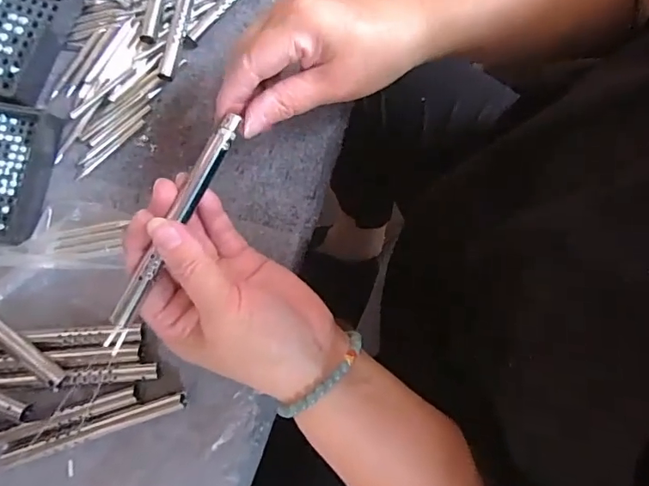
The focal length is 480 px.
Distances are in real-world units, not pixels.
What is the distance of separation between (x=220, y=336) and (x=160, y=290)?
1.79 inches

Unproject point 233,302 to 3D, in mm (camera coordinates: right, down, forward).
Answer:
(-44, 27, 236)

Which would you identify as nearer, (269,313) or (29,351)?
(269,313)

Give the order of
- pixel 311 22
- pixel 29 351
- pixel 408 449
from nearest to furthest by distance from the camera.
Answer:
pixel 311 22, pixel 408 449, pixel 29 351

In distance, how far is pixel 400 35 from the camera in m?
0.25

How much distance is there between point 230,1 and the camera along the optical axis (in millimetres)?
331

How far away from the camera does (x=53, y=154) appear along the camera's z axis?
0.32 metres

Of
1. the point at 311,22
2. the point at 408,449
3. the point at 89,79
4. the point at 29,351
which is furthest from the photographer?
the point at 89,79

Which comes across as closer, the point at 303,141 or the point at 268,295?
the point at 268,295

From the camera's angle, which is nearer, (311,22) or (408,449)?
(311,22)

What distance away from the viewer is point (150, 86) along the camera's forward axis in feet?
1.07

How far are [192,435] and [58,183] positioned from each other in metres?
0.19

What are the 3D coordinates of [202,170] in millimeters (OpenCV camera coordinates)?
(-66, -41, 256)

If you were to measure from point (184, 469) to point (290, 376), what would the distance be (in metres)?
0.12

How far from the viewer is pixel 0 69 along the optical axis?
1.045 ft

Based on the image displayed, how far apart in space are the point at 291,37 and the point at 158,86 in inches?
5.56

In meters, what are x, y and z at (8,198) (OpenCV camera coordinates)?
(-0.207, -0.031, 0.312)

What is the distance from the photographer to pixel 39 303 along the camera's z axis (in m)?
0.32

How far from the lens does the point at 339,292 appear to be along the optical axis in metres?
0.81

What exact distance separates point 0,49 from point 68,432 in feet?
0.84

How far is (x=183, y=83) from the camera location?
13.05 inches

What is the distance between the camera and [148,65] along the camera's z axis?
0.33 metres

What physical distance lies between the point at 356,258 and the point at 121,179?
513 mm
